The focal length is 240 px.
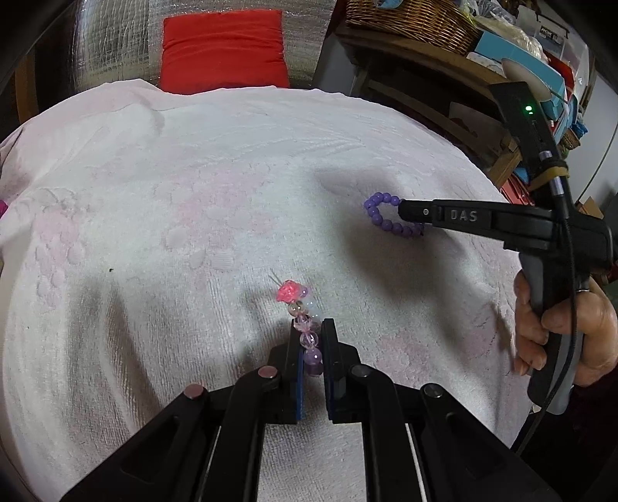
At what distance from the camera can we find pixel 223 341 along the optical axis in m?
0.117

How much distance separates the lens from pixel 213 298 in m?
0.130

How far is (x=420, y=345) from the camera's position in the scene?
135 millimetres

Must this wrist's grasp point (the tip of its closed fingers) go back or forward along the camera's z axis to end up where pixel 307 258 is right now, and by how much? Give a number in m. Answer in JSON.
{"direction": "forward", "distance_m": 0.027}

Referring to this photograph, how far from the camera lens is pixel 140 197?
0.161m

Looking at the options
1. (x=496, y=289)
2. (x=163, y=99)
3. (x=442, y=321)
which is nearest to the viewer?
(x=442, y=321)

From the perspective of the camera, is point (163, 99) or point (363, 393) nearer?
point (363, 393)

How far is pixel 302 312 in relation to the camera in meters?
0.121

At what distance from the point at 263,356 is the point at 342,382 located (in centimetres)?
5.6

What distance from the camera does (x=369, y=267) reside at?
16.3 cm

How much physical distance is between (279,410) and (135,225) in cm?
16.9

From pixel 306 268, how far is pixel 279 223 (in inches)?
1.65

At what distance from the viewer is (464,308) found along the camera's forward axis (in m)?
0.160

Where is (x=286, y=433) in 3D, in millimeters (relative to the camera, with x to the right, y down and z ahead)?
(-11, 82, 94)

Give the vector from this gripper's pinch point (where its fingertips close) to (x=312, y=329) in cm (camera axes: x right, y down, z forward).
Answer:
(0.2, -0.4, -1.8)

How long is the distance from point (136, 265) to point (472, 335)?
0.253 meters

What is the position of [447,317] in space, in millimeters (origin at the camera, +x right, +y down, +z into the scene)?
(103, 39, 152)

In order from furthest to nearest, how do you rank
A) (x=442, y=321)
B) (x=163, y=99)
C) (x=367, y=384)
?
1. (x=163, y=99)
2. (x=442, y=321)
3. (x=367, y=384)

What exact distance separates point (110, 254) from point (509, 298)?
36.7 centimetres

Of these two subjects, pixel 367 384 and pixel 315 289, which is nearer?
pixel 367 384

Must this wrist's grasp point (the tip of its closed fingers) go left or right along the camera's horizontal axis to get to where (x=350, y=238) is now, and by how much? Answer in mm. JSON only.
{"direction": "right", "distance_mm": 31}

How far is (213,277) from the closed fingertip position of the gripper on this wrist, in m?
0.065

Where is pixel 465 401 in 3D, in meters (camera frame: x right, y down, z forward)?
(0.108, 0.094, 0.116)

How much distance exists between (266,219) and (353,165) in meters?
0.127

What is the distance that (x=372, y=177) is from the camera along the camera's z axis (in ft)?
0.762

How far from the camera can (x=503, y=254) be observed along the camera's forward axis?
0.227 m

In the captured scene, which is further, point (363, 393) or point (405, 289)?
point (405, 289)
